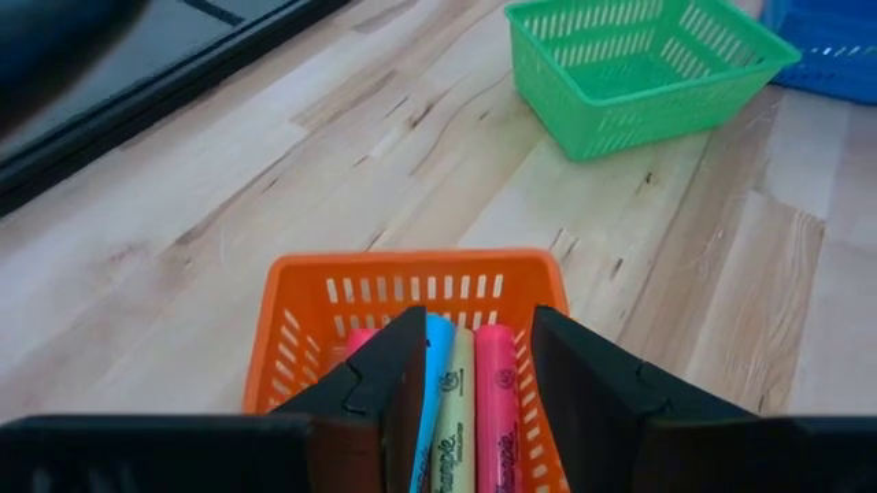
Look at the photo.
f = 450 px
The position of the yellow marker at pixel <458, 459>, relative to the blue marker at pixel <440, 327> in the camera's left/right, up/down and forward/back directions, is 0.7 centimetres to the right, 4.8 centimetres down and 1.4 centimetres back.
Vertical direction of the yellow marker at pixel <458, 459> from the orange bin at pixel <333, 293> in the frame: down
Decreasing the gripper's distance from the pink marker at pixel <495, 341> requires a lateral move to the right.
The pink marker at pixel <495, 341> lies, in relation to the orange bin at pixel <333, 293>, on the right side of it in the image.
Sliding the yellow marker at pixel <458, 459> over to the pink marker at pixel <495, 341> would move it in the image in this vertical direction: up.
